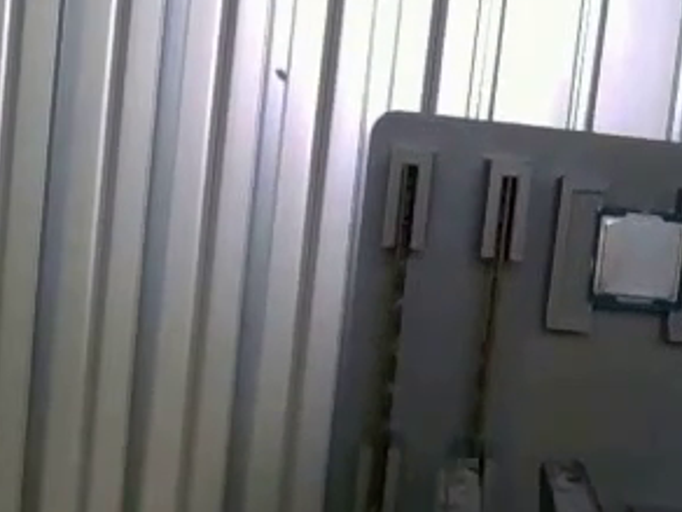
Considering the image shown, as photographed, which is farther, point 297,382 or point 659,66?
point 297,382

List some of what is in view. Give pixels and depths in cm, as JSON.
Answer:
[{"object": "ram", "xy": [489, 344], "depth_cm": 35.1}, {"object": "grey holder tray", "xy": [442, 167], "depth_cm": 34.7}, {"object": "processor chip", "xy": [641, 263], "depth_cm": 33.5}]

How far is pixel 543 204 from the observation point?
345 mm

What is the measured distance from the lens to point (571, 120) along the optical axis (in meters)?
0.351

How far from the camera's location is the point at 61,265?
375mm

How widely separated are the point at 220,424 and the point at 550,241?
14.9 cm

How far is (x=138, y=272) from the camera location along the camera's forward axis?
0.371 metres

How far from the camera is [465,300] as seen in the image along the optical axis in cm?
35.3

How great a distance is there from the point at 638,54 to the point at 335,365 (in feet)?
0.558

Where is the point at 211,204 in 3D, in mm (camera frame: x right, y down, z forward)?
(-50, -20, 368)

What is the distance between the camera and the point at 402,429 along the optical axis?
0.361 meters

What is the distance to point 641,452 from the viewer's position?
1.164 ft

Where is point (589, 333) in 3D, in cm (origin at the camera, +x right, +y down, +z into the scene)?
(9.7, 3.0, 35.0)

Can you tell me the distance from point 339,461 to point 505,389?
0.072 meters

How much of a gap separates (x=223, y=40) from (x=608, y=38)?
14.9 centimetres

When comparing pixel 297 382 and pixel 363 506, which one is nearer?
pixel 363 506

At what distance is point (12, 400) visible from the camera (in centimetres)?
38.2
